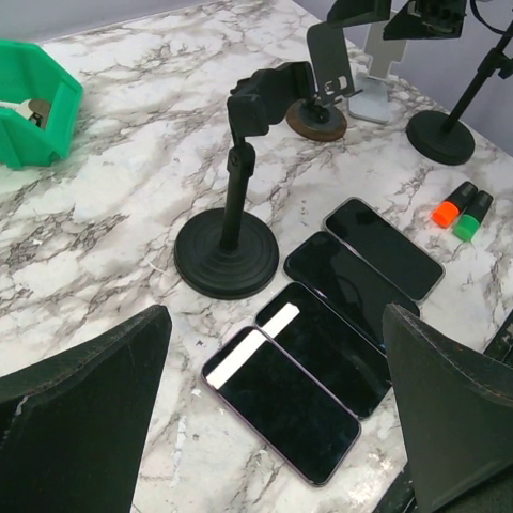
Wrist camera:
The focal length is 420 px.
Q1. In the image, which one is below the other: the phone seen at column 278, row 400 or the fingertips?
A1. The phone seen at column 278, row 400

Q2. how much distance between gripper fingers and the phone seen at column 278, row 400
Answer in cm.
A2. About 25.1 cm

